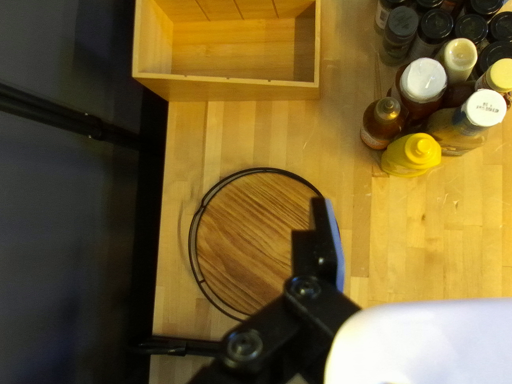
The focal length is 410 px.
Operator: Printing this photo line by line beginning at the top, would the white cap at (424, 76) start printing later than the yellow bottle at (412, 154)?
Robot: no
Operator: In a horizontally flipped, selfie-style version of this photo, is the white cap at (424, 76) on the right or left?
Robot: left
